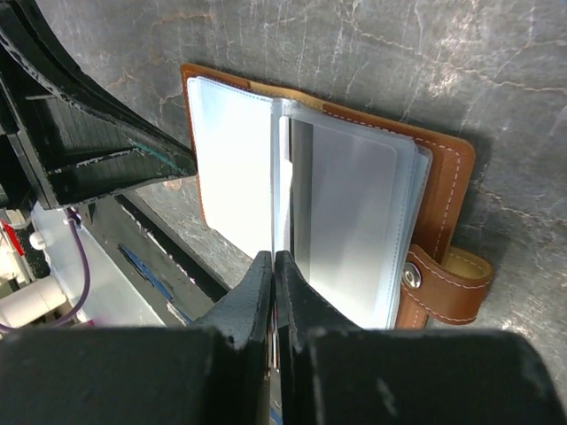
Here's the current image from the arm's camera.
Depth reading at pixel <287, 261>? 12.8 cm
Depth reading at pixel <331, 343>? 3.3 cm
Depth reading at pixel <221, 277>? 28.6 cm
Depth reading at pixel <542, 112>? 10.4 cm
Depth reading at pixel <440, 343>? 3.3 cm
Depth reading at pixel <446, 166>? 12.3 cm
